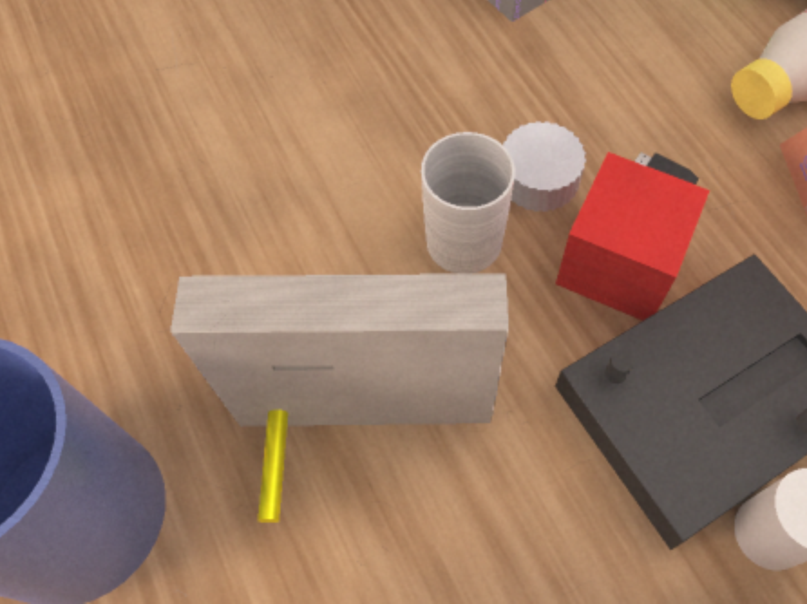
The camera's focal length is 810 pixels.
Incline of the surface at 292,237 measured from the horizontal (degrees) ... 0
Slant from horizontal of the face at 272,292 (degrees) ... 0
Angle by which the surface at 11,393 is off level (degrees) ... 90
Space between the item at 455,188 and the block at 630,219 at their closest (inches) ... 1.2
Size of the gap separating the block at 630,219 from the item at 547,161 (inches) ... 0.4
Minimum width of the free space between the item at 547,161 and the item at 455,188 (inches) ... 0.6
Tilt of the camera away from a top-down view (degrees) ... 26
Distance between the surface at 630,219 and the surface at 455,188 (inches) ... 3.6
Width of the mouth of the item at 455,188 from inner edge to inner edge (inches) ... 1.6
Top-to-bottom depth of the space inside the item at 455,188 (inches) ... 2.3
